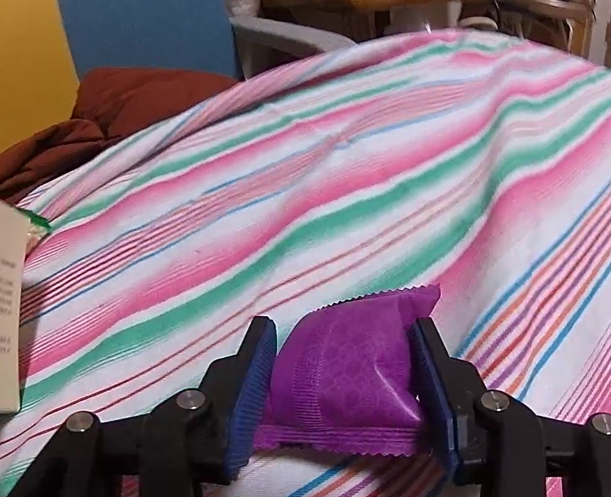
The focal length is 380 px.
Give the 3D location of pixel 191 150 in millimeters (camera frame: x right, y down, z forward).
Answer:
(-88, -74, 279)

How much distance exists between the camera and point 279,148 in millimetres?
264

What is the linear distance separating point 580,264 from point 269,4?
1.090 m

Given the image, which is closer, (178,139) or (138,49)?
(178,139)

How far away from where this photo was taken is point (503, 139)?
22.4cm

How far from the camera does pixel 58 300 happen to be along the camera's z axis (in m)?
0.187

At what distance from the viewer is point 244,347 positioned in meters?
0.102

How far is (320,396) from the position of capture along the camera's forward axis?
9.7cm

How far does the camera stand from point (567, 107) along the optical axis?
0.878 ft

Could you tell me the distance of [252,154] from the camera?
26.5 cm

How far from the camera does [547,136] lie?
0.233 m

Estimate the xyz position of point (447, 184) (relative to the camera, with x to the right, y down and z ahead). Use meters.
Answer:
(0.082, -0.037, 0.209)

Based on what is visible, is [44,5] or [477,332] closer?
[477,332]

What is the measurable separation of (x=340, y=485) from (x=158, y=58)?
87.0 centimetres

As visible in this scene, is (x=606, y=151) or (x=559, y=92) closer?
(x=606, y=151)

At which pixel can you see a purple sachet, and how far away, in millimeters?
[348, 362], 100 millimeters

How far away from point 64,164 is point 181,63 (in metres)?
0.594

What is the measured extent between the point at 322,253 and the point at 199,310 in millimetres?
63
